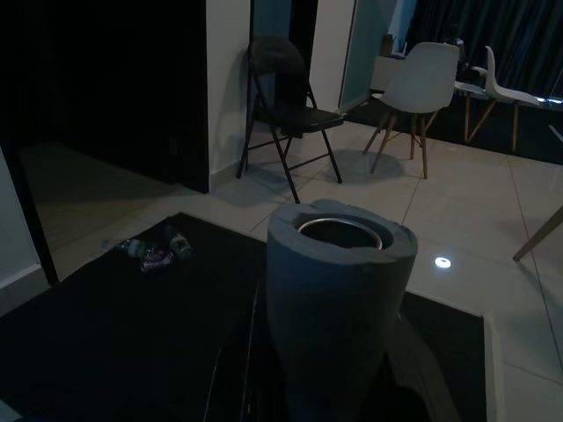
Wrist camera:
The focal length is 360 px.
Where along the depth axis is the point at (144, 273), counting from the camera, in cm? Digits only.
137.0
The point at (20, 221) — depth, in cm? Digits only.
110.9
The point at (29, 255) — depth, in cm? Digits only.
117.1
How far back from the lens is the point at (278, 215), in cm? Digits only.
7.8
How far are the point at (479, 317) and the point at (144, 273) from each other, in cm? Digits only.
126.2
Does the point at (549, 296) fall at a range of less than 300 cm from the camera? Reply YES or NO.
YES
